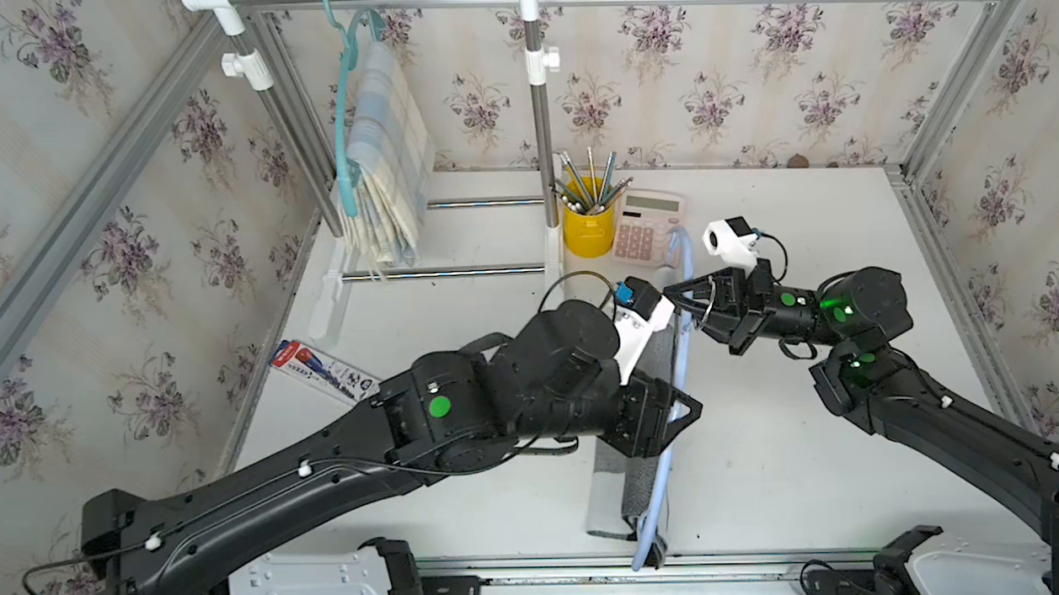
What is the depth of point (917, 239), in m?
1.141
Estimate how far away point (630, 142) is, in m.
1.238
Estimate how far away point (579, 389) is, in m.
0.463
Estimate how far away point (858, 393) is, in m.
0.598
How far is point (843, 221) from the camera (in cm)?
114.4
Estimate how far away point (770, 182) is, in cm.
124.5
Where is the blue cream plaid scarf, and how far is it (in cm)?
(391, 162), 84.9 cm
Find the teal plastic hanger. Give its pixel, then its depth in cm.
(351, 171), 77.5 cm
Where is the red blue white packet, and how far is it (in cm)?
(302, 362), 94.7 cm
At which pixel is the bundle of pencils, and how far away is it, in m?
(590, 191), 1.070 m
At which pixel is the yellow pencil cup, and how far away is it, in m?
(585, 236), 1.035 m
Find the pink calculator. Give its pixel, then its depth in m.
(644, 219), 1.125 m
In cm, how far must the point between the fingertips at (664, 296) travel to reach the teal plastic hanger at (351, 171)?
42.8
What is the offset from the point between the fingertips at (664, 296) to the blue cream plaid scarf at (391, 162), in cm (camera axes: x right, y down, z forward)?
-35.5, -16.1, 21.0
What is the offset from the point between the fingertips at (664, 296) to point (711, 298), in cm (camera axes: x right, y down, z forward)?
5.4, 0.5, 3.1
